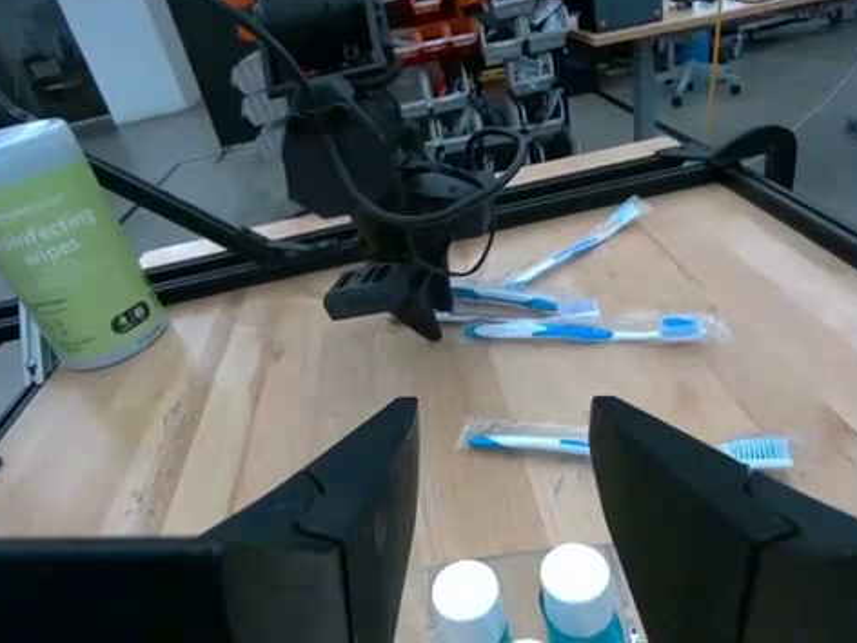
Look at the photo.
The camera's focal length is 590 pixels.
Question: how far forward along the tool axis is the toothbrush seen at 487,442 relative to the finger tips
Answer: ~22.7 centimeters

